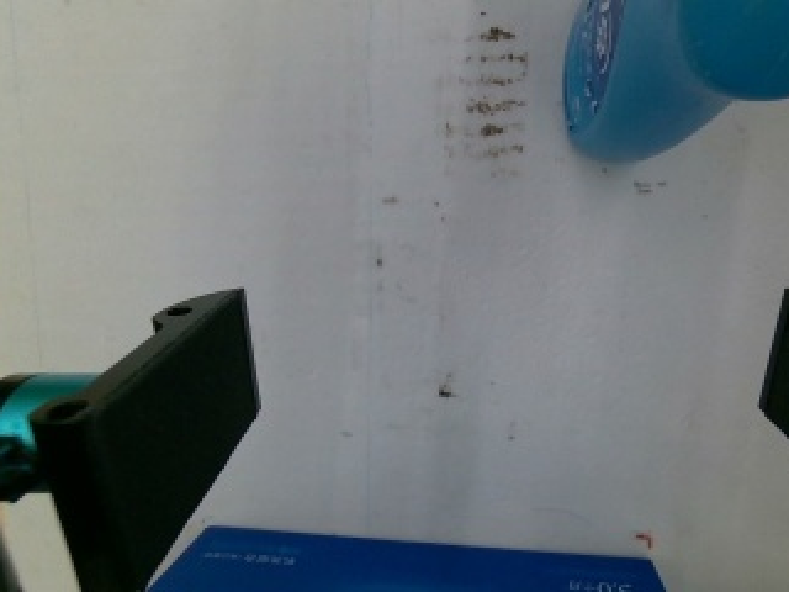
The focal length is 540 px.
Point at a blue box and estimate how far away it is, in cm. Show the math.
Location: (237, 561)
Edge pixels: (178, 559), (639, 559)
Size in the image = 639 - 178 = 461 px
Actual size: about 23.9 cm
Depth = focal length * actual size / size in the image = 540 * 23.9 / 461 = 28.0 cm
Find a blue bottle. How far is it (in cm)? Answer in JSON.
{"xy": [666, 55], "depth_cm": 13.2}
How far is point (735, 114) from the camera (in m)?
0.261
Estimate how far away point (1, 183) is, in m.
0.275
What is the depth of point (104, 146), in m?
0.271
